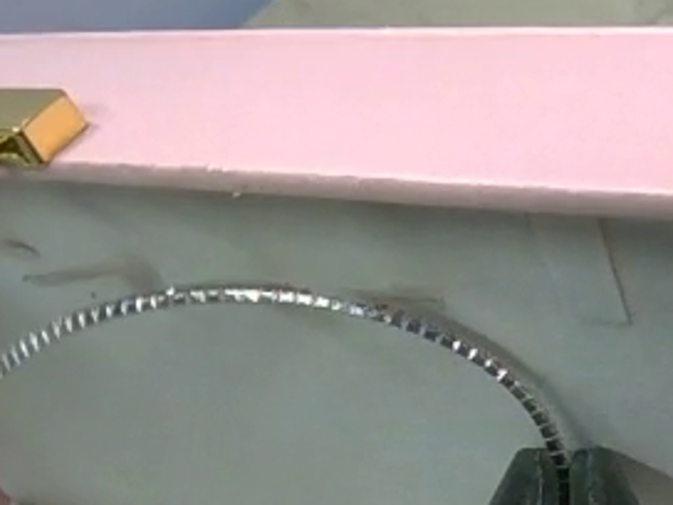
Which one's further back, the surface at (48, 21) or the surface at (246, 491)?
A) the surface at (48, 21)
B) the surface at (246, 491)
A) the surface at (48, 21)
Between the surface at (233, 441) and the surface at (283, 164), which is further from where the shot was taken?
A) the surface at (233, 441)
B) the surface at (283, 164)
A) the surface at (233, 441)
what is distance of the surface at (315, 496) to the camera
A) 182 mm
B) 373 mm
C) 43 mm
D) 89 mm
A) 182 mm
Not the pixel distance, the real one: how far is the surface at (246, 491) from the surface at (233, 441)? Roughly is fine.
16 mm
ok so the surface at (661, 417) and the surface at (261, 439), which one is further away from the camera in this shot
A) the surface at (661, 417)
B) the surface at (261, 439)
B) the surface at (261, 439)
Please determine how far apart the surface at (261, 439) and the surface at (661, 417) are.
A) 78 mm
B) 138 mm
A) 78 mm
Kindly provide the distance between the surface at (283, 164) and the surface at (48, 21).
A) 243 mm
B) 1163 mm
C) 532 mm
C) 532 mm
